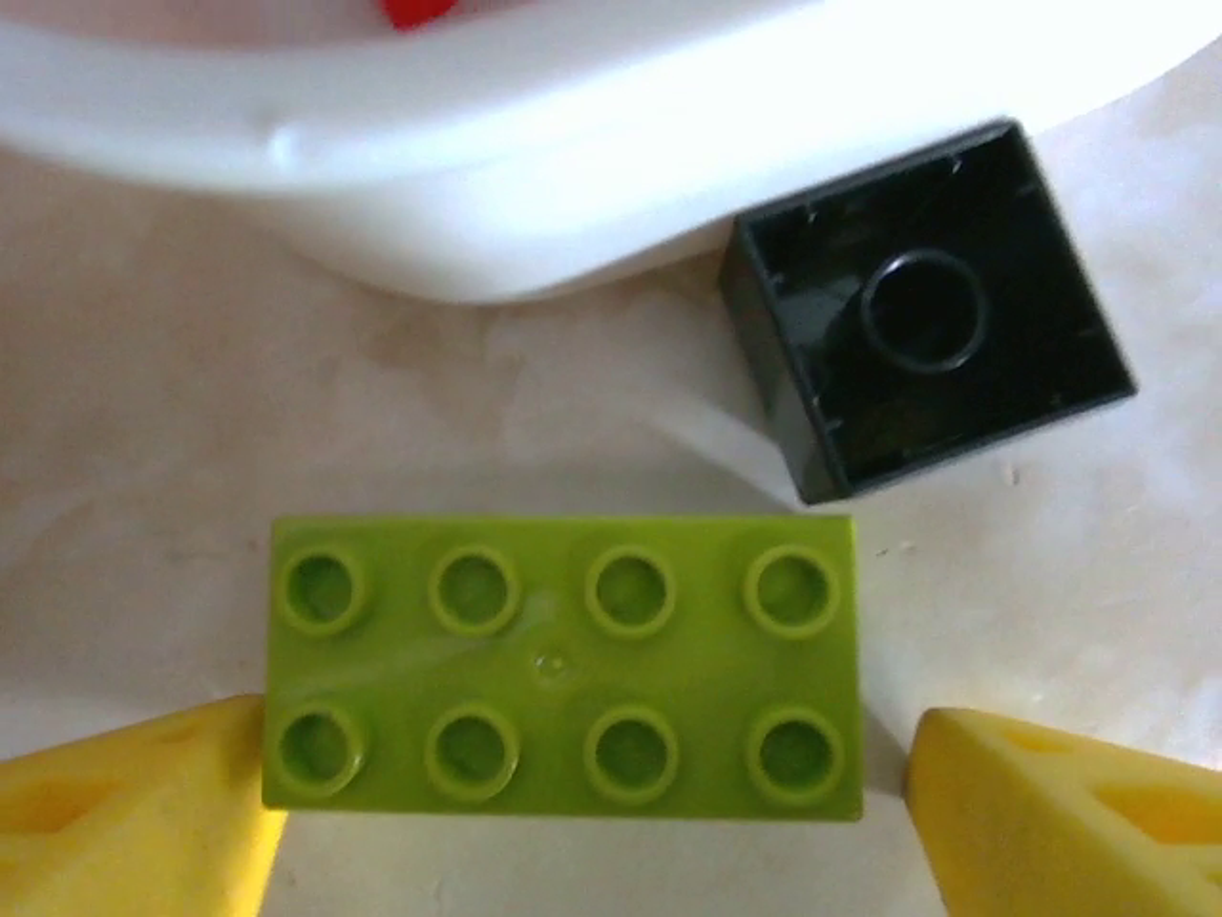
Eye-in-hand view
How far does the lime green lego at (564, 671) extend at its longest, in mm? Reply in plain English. A ruler laid along the lime green lego at (564, 671) would read about 61 mm.
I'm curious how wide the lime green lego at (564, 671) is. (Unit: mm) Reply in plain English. To grasp the lime green lego at (564, 671), the gripper must open about 30 mm.
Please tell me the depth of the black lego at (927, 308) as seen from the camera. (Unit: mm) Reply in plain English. The black lego at (927, 308) lies at roughly 79 mm from the camera.
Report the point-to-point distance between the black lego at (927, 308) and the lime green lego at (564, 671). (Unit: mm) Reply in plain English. A straight line from the black lego at (927, 308) to the lime green lego at (564, 671) would be 54 mm long.
